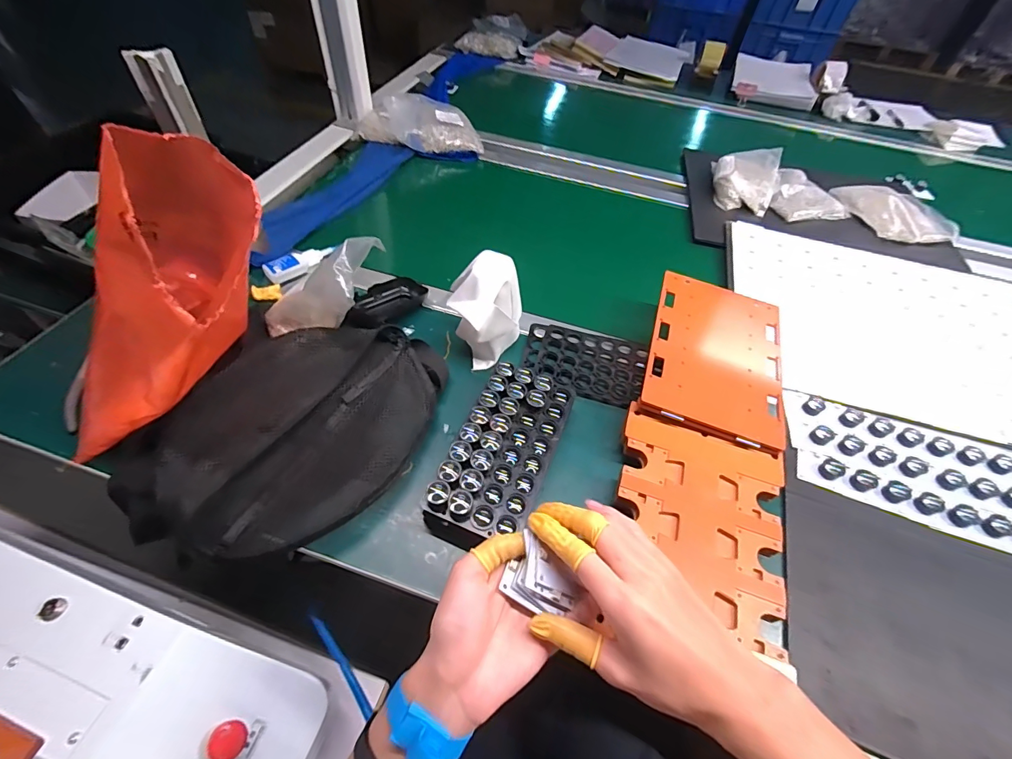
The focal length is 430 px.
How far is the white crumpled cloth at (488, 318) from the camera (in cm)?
53.7
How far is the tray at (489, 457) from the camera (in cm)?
45.8
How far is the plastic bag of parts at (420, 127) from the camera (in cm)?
91.9
